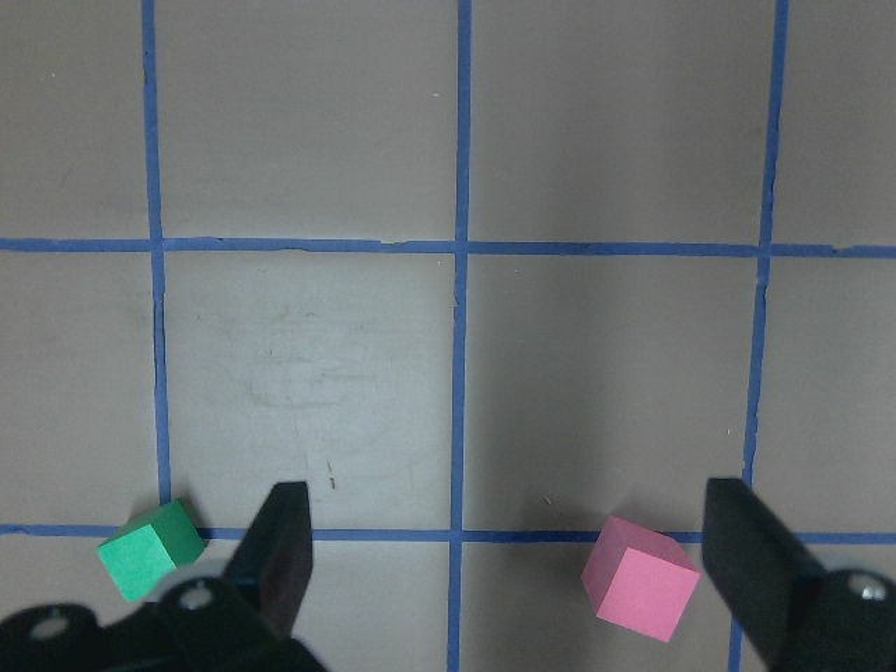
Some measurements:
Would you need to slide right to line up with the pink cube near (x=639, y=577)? Yep.
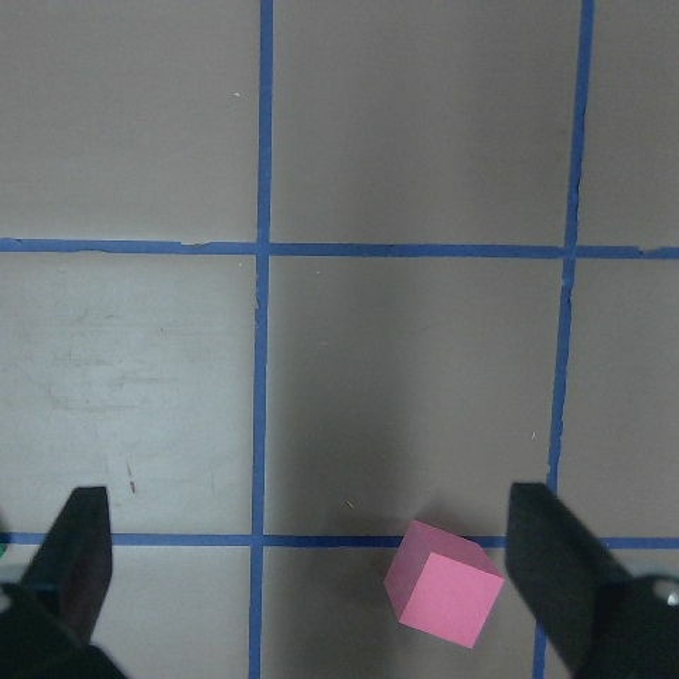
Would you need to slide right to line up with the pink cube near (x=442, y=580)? Yep.
